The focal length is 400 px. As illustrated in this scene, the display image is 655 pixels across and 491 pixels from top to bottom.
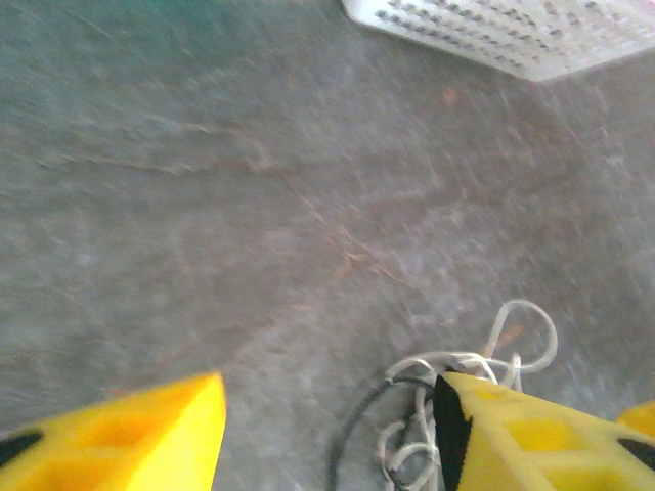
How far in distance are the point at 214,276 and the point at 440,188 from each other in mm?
157

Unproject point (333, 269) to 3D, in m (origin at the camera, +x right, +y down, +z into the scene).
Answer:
(0.006, 0.012, 0.213)

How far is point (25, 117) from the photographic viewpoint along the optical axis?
0.539 feet

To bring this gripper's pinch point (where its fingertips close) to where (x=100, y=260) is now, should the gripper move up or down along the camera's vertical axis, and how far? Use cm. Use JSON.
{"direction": "up", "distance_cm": 2.9}

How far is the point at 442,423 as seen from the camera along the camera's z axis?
0.086 m

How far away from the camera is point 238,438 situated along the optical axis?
174 millimetres

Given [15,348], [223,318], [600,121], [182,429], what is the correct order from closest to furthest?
1. [182,429]
2. [15,348]
3. [223,318]
4. [600,121]

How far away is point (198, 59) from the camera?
205 mm

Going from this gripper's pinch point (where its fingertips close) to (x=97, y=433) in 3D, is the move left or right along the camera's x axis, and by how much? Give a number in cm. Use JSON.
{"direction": "left", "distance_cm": 4.1}

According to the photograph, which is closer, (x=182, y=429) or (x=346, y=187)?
(x=182, y=429)

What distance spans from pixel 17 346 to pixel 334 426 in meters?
0.136

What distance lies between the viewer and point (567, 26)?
0.240 m

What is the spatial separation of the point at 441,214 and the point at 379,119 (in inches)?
2.83

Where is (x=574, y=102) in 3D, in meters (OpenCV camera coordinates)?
(0.230, -0.131, 0.363)

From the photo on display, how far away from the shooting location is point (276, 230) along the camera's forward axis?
8.00 inches

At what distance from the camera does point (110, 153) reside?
0.577 ft

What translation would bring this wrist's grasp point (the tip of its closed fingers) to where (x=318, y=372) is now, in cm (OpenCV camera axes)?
(-0.3, 2.7, 10.3)

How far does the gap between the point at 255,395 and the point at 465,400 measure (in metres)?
0.126

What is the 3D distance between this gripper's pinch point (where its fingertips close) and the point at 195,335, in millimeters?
99

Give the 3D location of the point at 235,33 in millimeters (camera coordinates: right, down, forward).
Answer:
(-47, -117, 218)

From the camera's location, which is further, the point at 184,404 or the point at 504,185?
the point at 504,185

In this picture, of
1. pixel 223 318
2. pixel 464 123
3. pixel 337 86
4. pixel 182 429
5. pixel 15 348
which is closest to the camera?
pixel 182 429

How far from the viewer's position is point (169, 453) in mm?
66

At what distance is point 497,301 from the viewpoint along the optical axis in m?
0.262

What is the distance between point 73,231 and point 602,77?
0.476 m

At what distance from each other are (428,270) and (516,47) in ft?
0.547

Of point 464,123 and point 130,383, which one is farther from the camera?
point 464,123
